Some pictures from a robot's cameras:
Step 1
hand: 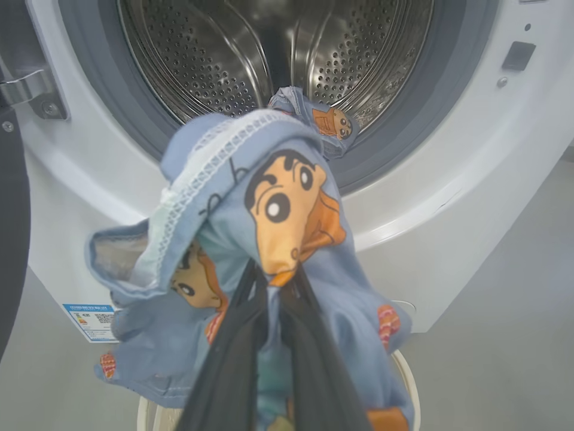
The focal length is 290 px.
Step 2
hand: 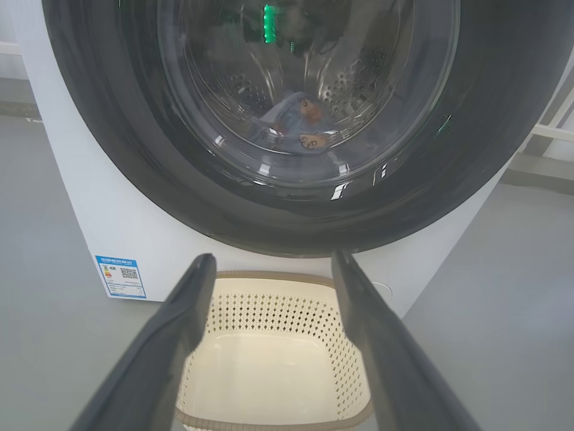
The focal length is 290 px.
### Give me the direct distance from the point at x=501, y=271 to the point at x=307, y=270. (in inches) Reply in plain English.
Estimated: 24.1 inches.

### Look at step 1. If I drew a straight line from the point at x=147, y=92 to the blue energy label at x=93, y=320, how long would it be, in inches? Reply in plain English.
Approximately 13.1 inches.

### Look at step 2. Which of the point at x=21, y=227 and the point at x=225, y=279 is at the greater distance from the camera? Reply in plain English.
The point at x=21, y=227 is more distant.

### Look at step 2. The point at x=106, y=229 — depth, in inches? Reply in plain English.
It's 16.4 inches away.

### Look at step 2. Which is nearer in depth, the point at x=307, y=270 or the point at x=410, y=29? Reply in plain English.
Looks like the point at x=410, y=29.

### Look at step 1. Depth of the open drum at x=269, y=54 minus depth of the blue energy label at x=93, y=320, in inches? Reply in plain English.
That's about 4.8 inches.

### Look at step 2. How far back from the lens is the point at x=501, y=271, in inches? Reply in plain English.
30.3 inches or so.

